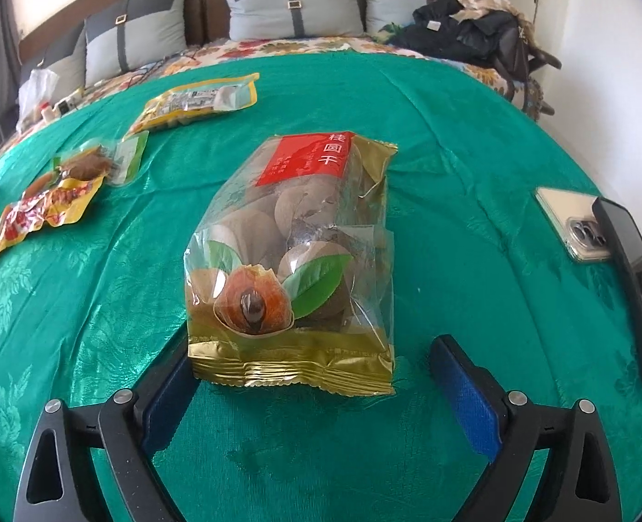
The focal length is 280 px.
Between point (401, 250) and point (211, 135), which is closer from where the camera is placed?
point (401, 250)

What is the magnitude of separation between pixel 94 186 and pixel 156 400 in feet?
0.66

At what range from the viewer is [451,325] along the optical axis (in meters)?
0.12

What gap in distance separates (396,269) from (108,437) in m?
0.14

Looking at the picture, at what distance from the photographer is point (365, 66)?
366 mm

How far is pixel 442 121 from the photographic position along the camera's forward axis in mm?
245

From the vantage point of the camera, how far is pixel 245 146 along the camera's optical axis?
0.21 m

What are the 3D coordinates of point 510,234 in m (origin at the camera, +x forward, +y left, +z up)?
(0.155, -0.124, 0.017)

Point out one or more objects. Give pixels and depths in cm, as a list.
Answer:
- green bedspread (457, 139): 22.5 cm

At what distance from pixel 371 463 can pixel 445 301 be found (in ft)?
0.27

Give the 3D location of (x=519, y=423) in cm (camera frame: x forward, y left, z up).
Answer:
(5.3, -5.3, -4.4)

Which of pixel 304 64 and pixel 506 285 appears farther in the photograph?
pixel 304 64

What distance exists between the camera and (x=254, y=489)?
8.0 centimetres

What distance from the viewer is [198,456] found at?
87 mm

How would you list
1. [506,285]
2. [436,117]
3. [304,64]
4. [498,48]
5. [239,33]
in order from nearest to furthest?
[506,285] < [436,117] < [304,64] < [498,48] < [239,33]

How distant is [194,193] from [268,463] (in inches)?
6.54

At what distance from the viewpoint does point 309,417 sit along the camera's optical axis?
3.91 inches

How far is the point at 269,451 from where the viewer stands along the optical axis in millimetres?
90
